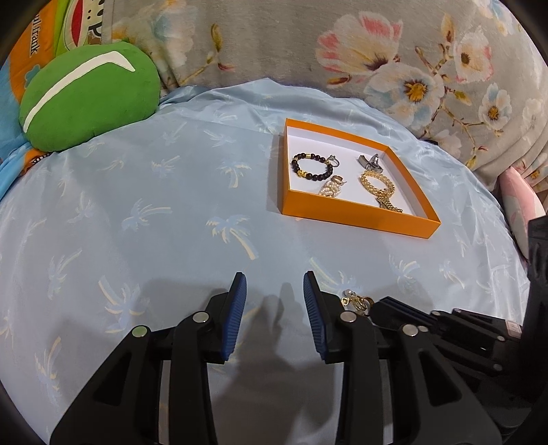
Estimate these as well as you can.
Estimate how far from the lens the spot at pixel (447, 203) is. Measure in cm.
31.5
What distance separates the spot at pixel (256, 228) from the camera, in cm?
18.8
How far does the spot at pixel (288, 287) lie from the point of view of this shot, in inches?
6.0
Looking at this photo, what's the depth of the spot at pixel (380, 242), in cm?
20.5
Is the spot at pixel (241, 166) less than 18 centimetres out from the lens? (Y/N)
N
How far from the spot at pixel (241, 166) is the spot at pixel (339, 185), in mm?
129
